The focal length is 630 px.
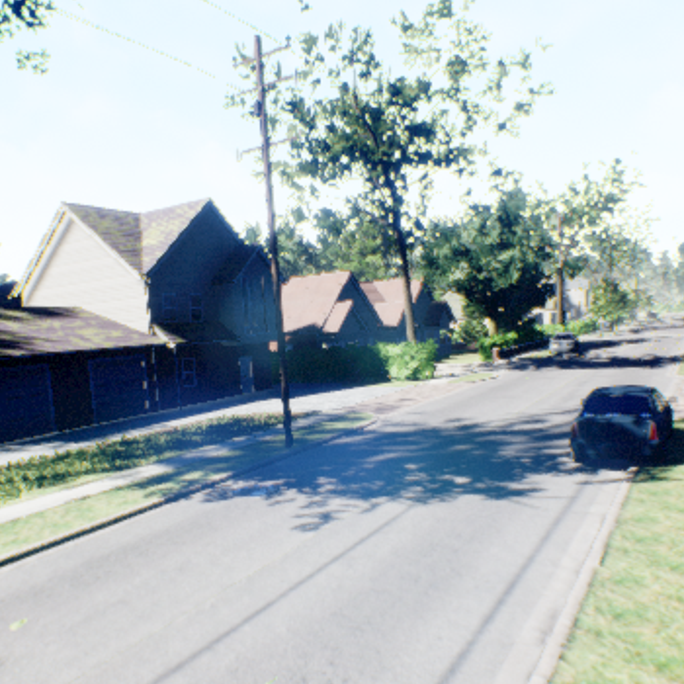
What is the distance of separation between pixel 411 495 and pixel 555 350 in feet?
137

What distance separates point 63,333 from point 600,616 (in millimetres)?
26276

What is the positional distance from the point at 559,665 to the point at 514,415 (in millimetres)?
16854

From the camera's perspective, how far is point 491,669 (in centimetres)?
637

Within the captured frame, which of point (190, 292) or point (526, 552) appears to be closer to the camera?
point (526, 552)

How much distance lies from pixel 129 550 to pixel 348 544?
3.88m

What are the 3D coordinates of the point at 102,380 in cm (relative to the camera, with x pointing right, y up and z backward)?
(-1126, -183, -2860)

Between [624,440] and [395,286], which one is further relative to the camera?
[395,286]

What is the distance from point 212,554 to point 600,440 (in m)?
8.86

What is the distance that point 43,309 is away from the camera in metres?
31.3

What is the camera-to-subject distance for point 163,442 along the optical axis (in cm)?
2136

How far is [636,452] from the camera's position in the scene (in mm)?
13646

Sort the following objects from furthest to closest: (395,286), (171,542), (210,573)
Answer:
1. (395,286)
2. (171,542)
3. (210,573)

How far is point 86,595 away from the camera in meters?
8.75

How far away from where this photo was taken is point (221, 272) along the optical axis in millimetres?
35824

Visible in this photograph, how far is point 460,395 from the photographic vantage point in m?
29.3

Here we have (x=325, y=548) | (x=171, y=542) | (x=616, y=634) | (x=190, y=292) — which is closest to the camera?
(x=616, y=634)

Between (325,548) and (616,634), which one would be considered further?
(325,548)

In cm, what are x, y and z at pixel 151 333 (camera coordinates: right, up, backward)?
(-972, 38, -3126)

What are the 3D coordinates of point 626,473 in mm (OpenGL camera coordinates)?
(5932, -2809, -13350)

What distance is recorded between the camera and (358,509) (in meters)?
12.3

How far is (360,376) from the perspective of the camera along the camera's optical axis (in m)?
40.7

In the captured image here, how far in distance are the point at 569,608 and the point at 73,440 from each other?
68.5ft
